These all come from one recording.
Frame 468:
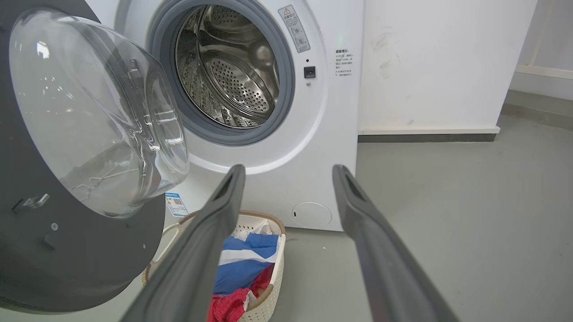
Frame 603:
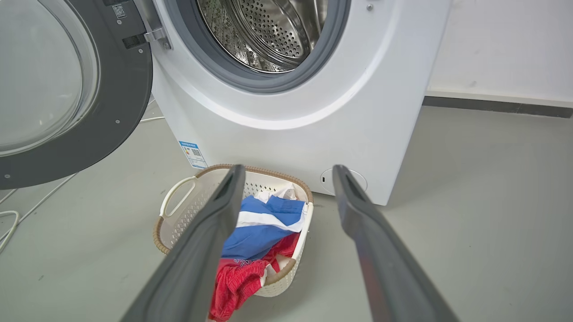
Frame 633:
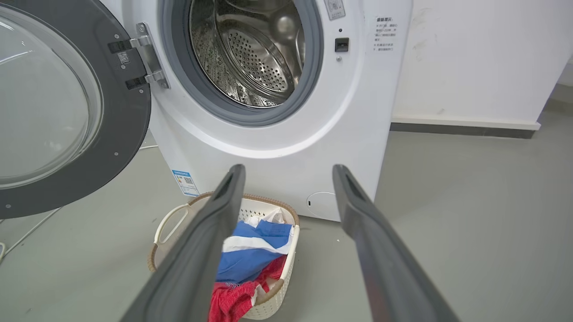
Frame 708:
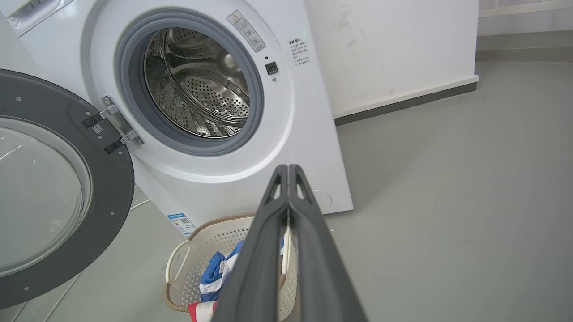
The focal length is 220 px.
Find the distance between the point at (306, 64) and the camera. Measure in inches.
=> 16.8 inches
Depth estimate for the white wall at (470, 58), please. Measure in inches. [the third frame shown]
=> 31.0 inches
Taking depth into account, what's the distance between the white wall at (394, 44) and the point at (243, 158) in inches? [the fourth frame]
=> 32.3 inches
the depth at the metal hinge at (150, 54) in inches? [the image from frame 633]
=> 18.9 inches
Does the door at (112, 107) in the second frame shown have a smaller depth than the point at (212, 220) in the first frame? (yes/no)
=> No
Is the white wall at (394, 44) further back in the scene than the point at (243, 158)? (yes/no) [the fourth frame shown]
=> Yes
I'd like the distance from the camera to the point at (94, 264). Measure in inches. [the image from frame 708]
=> 35.3 inches
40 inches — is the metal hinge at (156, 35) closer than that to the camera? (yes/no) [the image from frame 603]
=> Yes
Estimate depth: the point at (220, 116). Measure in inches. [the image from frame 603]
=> 20.9 inches
